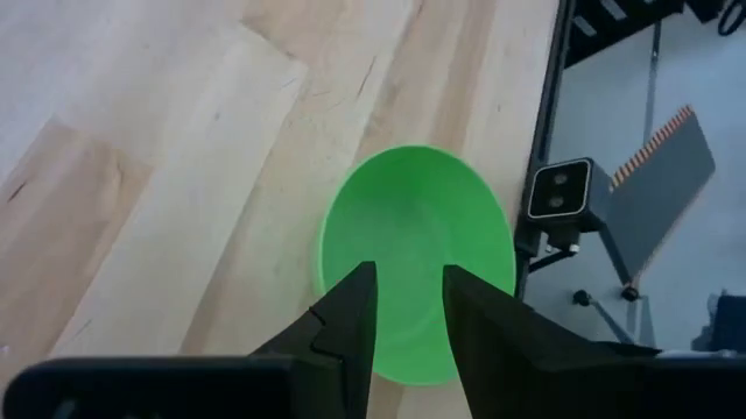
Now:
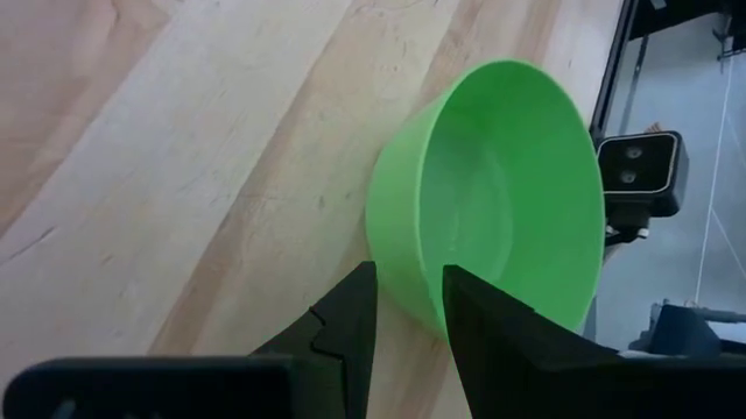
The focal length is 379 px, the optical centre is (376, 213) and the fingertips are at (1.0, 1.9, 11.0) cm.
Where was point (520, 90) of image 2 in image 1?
[419, 160]
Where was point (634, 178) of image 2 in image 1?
[562, 202]
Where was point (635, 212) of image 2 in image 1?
[567, 230]
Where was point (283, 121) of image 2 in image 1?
[241, 215]
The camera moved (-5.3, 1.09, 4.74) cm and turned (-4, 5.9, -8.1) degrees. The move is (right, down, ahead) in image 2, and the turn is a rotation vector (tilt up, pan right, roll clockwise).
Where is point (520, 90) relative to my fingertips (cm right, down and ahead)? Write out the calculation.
Match in image 1: (419, 160)
Lens distortion: small
Without the rotation = (419, 160) rotated by (4, -5.9, 8.1) degrees = (389, 137)
Parallax in x = 389 - 520 = -131 px
Pixels from centre = 389 - 376 = 13 px
Depth = (focal length * move right - pixels from centre * move ahead) / parallax = (379 * (-5.3) - 13 * 4.74) / (-131) = (-2008.7 - 61.62) / (-131) = -2070.32 / (-131) = 15.8 cm
Right of the camera = (x - centre x) * depth / focal length = (520 - 376) * 15.8 / 379 = 6.0 cm
Down from the camera = (y - centre y) * depth / focal length = (90 - 213) * 15.8 / 379 = -5.1 cm
Offset = (right, down, depth) - fingertips = (6.0, -5.1, 15.8) - (1.0, 1.9, 11.0) = (5.0, -7.0, 4.8) cm
Between the fingers? no
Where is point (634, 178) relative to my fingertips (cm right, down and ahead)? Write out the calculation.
Match in image 1: (562, 202)
Lens distortion: small
Without the rotation = (562, 202) rotated by (4, -5.9, 8.1) degrees = (518, 199)
Parallax in x = 518 - 634 = -116 px
Pixels from centre = 518 - 376 = 142 px
Depth = (focal length * move right - pixels from centre * move ahead) / parallax = (379 * (-5.3) - 142 * 4.74) / (-116) = (-2008.7 - 673.08) / (-116) = -2681.78 / (-116) = 23.1 cm
Right of the camera: about 16.0 cm
Down from the camera: about -2.2 cm
Offset = (right, down, depth) - fingertips = (16.0, -2.2, 23.1) - (1.0, 1.9, 11.0) = (15.0, -4.1, 12.1) cm
Between the fingers? no
